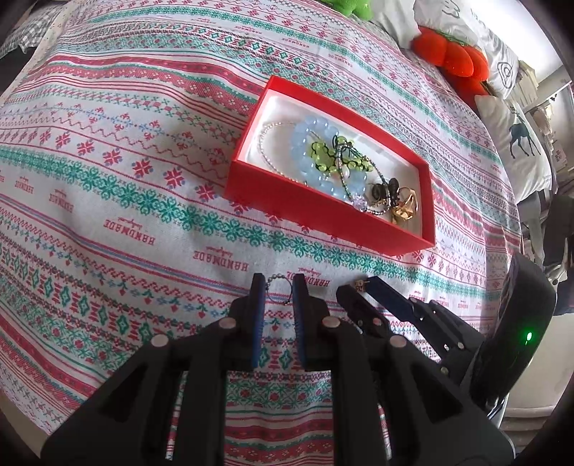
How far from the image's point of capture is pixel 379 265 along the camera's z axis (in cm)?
19.4

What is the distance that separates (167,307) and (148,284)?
0.78 inches

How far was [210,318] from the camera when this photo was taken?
0.456 ft

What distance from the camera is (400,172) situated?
0.626 feet

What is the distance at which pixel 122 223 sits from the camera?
0.13 meters

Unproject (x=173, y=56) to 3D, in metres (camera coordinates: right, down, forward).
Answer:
(-0.112, -0.183, 0.166)

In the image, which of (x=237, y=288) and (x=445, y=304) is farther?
(x=445, y=304)

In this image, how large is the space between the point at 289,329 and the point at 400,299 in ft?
0.31

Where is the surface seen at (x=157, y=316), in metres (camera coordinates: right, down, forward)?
(-0.081, 0.061, 0.124)

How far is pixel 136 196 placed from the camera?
5.32 inches

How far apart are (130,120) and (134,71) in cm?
7.7

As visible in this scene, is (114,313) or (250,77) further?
(250,77)

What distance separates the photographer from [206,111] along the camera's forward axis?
0.17 meters

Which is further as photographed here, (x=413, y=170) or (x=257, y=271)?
(x=413, y=170)

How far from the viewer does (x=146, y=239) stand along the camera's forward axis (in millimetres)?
135

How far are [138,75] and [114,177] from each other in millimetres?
117

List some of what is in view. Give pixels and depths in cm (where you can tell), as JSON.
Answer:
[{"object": "red box", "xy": [315, 212], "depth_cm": 15.5}, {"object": "orange plush", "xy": [452, 53]}, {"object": "earring", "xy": [358, 284]}, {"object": "small silver beaded ring", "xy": [280, 281]}]

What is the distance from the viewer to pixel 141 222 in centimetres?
13.6
